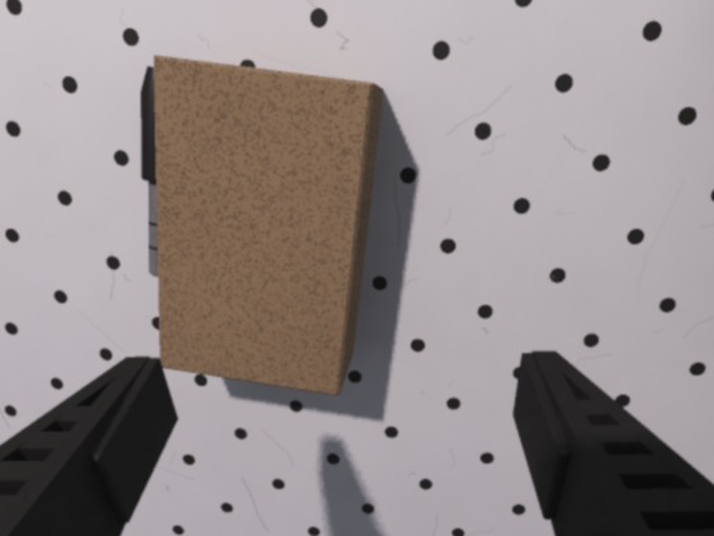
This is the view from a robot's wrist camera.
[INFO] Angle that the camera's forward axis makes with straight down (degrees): 18
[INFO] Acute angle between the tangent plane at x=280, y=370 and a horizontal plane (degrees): 0
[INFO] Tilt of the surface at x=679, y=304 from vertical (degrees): 90
